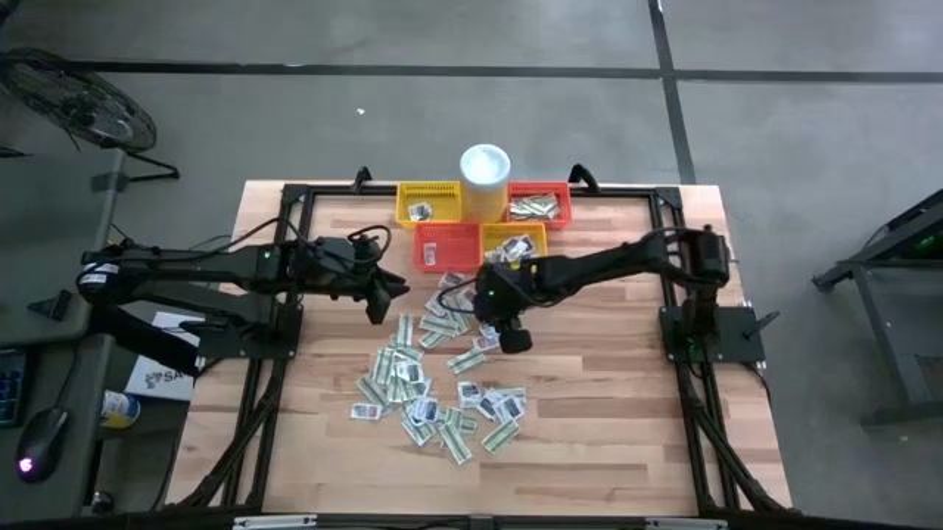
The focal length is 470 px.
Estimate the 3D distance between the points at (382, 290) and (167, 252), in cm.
32.5
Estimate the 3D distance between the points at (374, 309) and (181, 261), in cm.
29.6
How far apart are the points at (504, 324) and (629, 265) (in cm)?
31.7
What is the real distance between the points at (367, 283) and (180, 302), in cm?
32.1
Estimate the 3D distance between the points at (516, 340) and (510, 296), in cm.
12.1
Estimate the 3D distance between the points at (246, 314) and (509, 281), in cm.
49.9
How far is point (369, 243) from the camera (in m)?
0.789
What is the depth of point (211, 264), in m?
0.712
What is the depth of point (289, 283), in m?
0.720
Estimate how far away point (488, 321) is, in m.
0.896
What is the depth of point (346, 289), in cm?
80.2
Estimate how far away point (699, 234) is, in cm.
71.7
